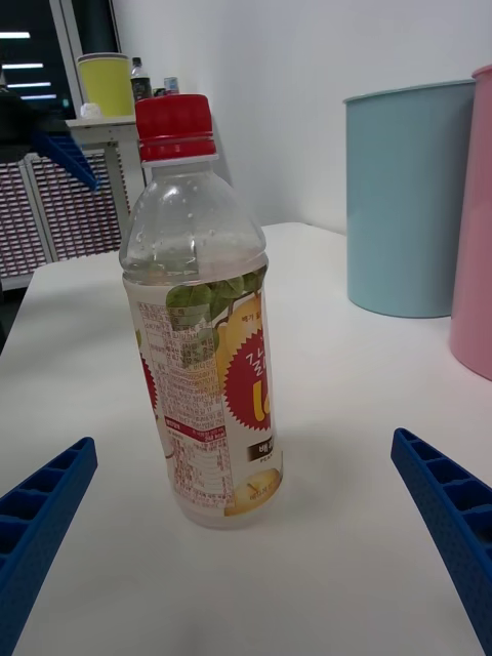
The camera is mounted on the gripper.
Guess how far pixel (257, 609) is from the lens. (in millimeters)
177 mm
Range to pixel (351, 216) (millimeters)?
452 mm
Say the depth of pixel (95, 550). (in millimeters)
211 mm
